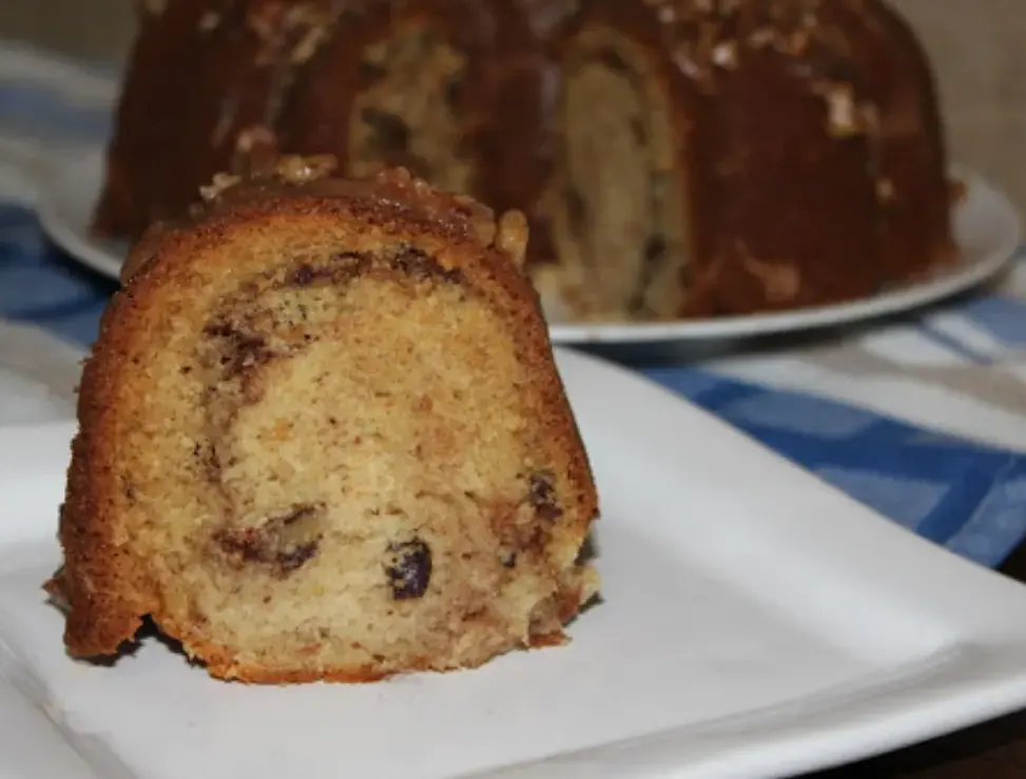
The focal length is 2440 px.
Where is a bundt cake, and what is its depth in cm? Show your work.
Location: (326, 440)
Opposite edges: (47, 587), (545, 330)
Size in the image = sqrt((545 - 47)**2 + (587 - 330)**2) = 560 px
True size ~ 10.0 cm
Distance from the camera = focal length * true size / size in the image = 2440 * 10.0 / 560 = 43.6 cm
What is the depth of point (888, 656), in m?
0.42
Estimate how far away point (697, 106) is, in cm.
63.5
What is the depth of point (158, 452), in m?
0.43
